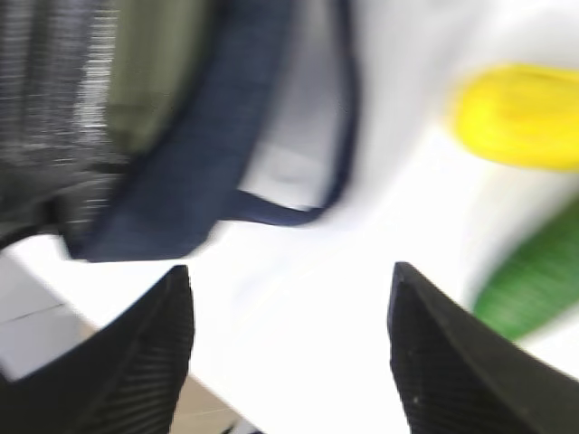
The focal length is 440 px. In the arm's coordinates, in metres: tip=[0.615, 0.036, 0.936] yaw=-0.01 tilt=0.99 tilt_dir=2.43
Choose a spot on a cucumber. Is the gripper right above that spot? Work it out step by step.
Cucumber: at (534, 272)
Spot straight below the gripper: (519, 278)
Error right in the picture ≈ 0.007 m
Error up in the picture ≈ 0.002 m
Picture right, in the arm's axes = (cos(yaw), sin(yaw)) = (cos(-0.01), sin(-0.01)) = (1.000, -0.010)
Picture up, in the arm's axes = (-sin(yaw), cos(yaw)) = (0.010, 1.000)
Move = error right · picture right + error up · picture up = 0.007 · (1.000, -0.010) + 0.002 · (0.010, 1.000) = (0.007, 0.002) m
Target = tip + move = (0.615, 0.036) + (0.007, 0.002) = (0.622, 0.038) m
Length of the move = √(0.007² + 0.002²) = 0.007 m
Lined up (within 0.02 m)? 0.007 < 0.02, so yes
